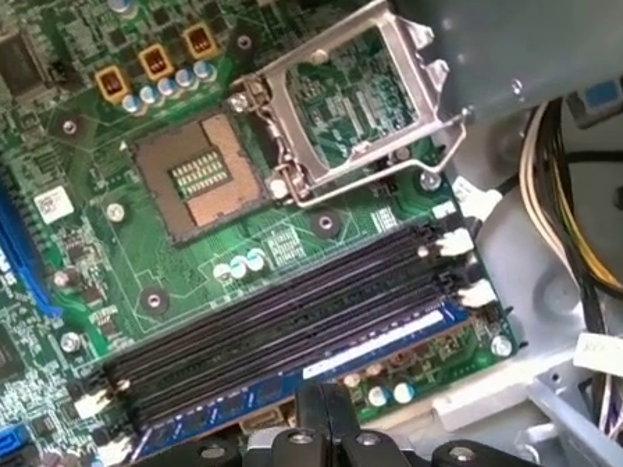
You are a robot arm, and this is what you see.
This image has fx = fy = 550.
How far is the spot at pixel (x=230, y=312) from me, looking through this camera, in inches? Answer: It's about 8.3 in away.
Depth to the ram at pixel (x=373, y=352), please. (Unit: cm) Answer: It's about 19.1 cm away.
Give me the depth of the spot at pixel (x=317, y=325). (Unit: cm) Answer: It's about 21.4 cm away.
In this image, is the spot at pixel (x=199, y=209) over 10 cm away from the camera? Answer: Yes.
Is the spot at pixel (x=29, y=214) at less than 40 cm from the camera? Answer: Yes.
